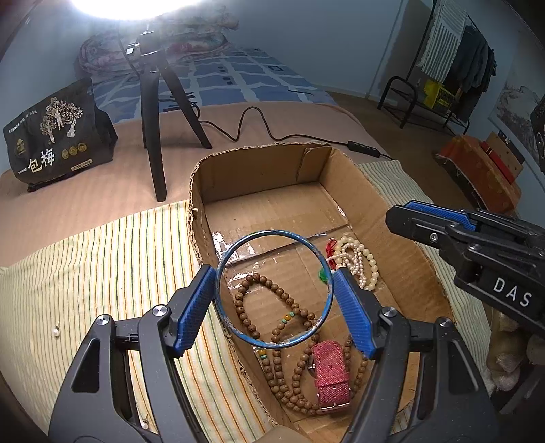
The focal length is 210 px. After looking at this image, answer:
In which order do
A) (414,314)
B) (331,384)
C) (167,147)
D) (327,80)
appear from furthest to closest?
(327,80), (167,147), (414,314), (331,384)

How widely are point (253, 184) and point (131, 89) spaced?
61.6 cm

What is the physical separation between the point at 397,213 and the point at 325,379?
113 mm

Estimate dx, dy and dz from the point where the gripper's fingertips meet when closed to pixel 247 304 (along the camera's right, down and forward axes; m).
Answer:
(-0.022, 0.043, 0.040)

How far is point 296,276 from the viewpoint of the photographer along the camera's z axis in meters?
0.195

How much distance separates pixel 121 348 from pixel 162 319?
26 mm

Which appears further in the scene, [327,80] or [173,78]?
[327,80]

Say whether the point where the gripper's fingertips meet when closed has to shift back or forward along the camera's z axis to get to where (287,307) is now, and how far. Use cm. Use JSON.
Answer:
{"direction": "forward", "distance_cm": 4.4}

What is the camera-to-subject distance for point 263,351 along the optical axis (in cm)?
14.4

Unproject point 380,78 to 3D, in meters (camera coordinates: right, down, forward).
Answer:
(1.056, -1.336, 1.526)

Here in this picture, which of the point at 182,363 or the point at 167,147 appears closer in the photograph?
the point at 182,363

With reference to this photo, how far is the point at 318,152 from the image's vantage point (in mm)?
240

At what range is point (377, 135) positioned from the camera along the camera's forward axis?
1.193 m

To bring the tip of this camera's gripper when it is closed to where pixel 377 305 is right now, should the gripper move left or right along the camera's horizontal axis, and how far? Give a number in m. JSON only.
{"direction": "right", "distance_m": 0.047}

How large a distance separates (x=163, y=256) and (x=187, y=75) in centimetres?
68.3

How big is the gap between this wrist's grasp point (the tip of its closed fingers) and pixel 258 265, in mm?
66

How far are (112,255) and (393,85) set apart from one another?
2.258 m

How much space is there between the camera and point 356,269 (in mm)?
201

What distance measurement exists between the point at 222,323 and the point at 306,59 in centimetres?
177.3

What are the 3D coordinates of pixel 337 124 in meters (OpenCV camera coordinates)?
(0.146, -0.204, 0.425)

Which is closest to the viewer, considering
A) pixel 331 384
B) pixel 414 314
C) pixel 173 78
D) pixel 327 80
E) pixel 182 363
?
pixel 331 384

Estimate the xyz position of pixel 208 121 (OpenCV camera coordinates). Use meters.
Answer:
(-0.110, -0.161, 0.327)

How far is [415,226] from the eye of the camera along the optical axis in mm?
103

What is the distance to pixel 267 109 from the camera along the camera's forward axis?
0.409 m

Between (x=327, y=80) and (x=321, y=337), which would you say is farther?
(x=327, y=80)

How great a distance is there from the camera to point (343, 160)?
23.1 cm

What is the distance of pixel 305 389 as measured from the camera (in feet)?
0.417
